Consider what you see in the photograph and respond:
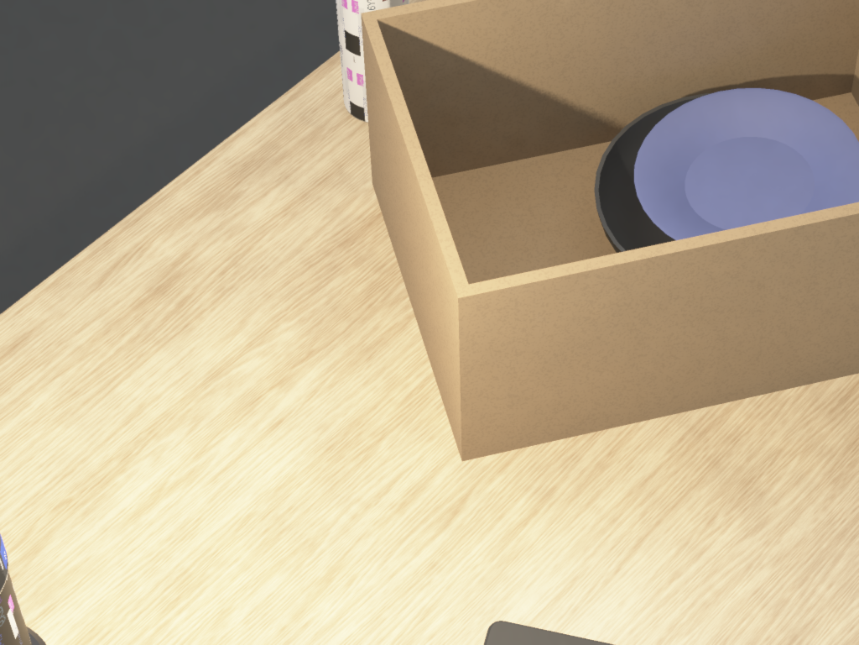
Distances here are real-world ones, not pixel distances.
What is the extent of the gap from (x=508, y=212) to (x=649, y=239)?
106 millimetres

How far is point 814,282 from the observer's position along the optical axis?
55.24 inches

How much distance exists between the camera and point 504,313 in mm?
1347

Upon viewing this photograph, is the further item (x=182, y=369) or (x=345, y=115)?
(x=345, y=115)

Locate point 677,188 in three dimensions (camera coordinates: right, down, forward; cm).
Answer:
(17.5, -9.5, 155.0)

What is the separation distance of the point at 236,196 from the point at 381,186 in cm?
11.6

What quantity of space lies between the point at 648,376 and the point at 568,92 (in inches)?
9.93

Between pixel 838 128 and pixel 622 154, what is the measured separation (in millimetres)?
153

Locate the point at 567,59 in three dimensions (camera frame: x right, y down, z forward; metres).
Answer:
(0.098, -0.187, 1.555)

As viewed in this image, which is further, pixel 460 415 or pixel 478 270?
pixel 478 270

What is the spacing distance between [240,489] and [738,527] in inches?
12.88

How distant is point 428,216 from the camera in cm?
137.5

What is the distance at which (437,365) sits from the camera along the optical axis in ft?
4.844

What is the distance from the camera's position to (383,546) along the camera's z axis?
4.646 feet

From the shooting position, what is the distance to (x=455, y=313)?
1.350 meters

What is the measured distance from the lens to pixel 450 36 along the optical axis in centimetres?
151.0

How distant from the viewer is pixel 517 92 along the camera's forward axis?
156.9 cm

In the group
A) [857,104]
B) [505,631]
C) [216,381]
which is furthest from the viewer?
[857,104]

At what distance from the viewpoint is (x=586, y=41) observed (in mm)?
1547

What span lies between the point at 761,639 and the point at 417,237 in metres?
0.341

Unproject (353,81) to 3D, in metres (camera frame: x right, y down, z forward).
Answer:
(-0.056, -0.179, 1.623)

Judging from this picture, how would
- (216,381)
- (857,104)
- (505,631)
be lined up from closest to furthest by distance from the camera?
1. (505,631)
2. (216,381)
3. (857,104)
